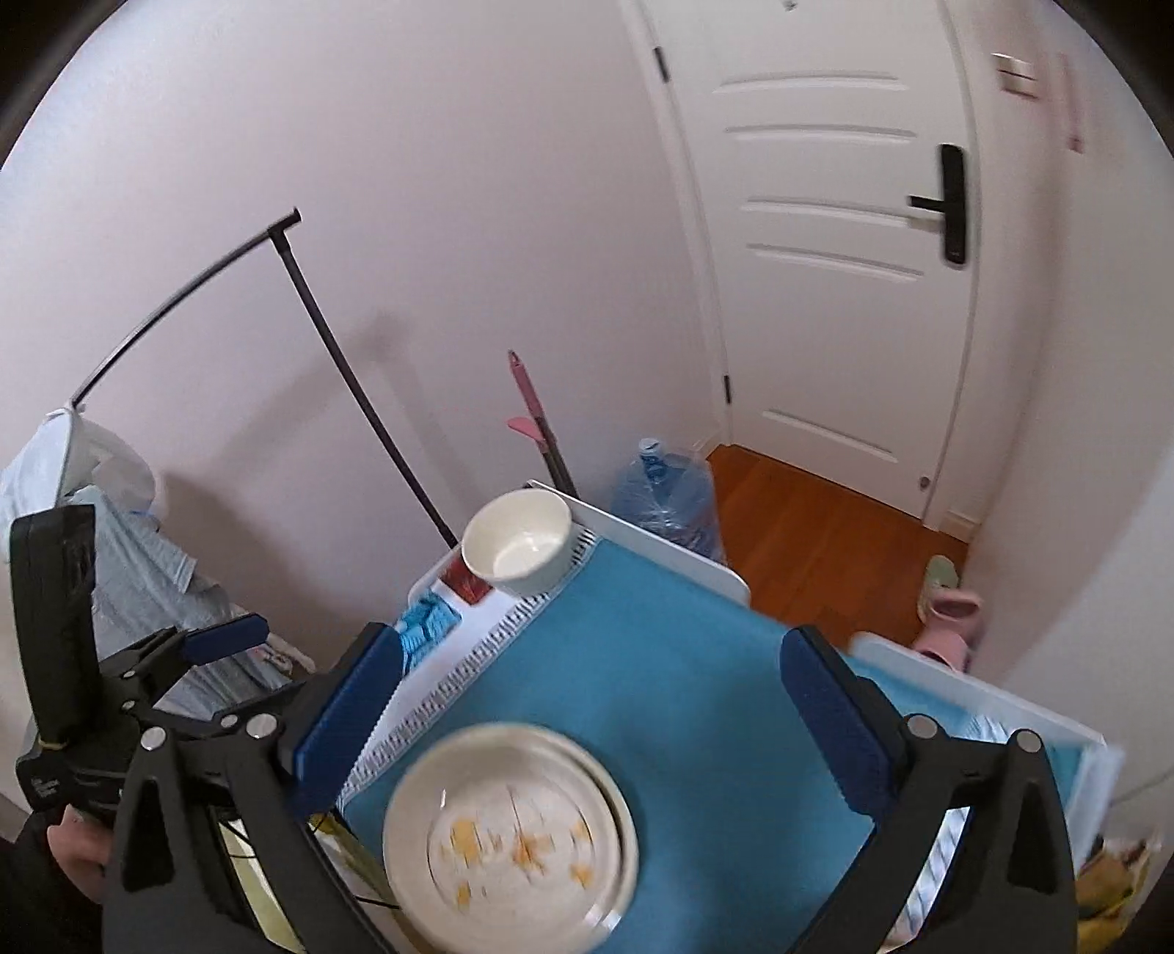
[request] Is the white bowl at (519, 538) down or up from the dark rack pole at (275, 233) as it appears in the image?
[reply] down
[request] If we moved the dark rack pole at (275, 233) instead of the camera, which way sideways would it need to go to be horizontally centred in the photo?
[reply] right
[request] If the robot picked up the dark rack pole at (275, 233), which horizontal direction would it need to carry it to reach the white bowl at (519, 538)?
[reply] right
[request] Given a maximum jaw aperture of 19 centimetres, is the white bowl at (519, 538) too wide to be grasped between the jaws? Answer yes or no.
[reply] no
